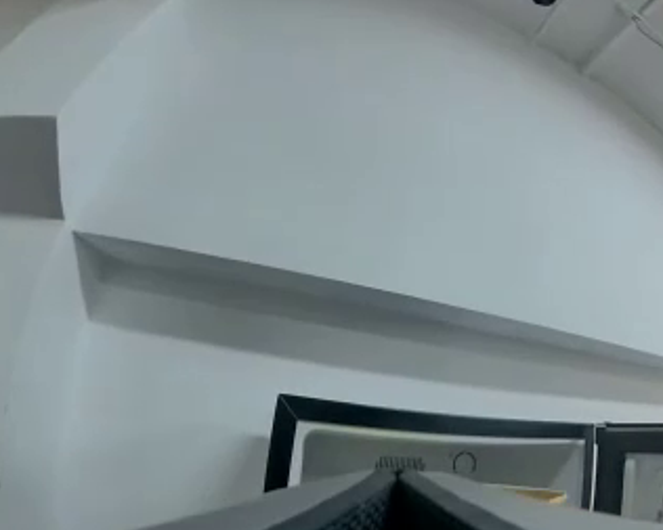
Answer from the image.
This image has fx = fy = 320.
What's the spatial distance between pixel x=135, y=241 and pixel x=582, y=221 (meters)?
1.254 meters
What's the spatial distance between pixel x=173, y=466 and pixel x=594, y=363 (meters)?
1.302 meters
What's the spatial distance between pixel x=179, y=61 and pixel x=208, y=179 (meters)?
0.464 meters
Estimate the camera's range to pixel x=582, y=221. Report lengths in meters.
0.866 meters
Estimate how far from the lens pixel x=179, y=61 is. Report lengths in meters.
0.847 meters
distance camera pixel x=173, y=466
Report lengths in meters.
0.584 meters
